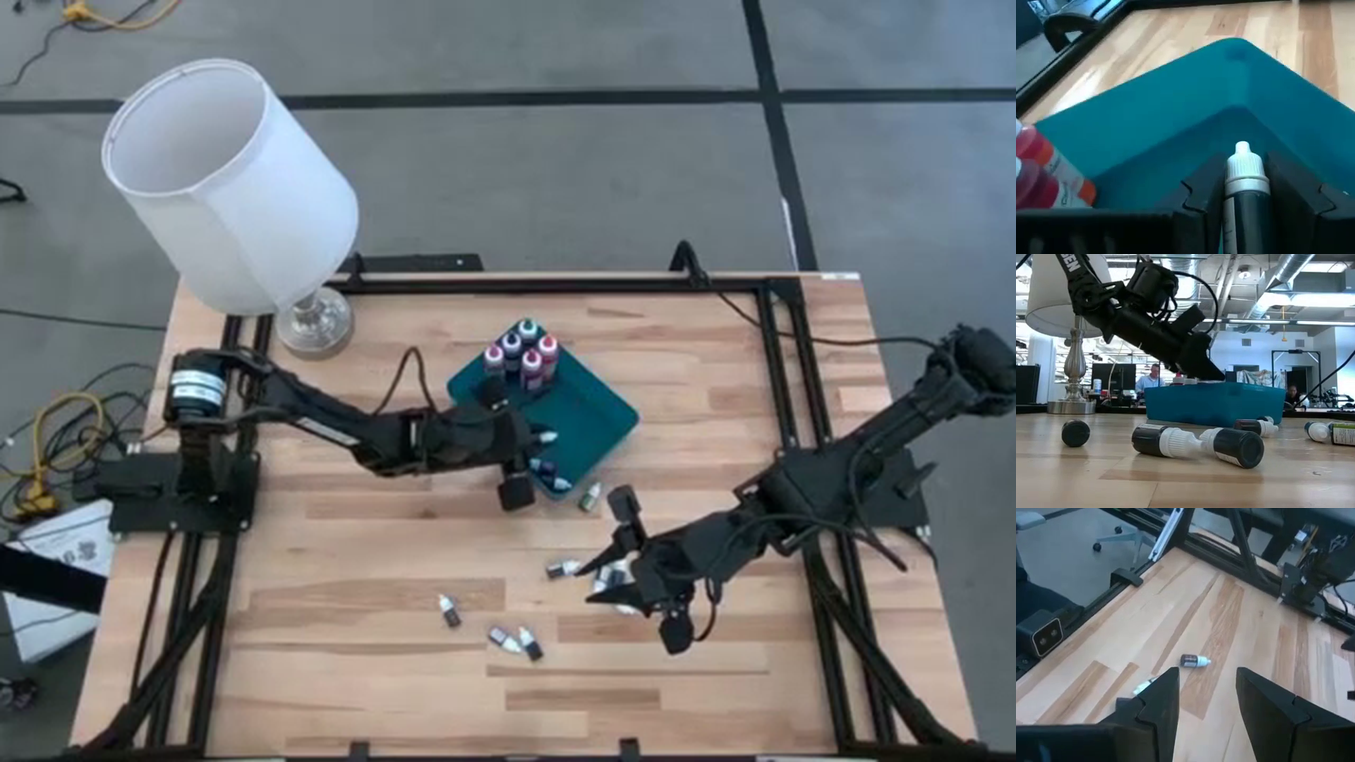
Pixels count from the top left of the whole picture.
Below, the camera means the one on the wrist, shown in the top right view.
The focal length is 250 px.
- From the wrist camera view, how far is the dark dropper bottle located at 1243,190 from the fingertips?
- roughly 25 millimetres
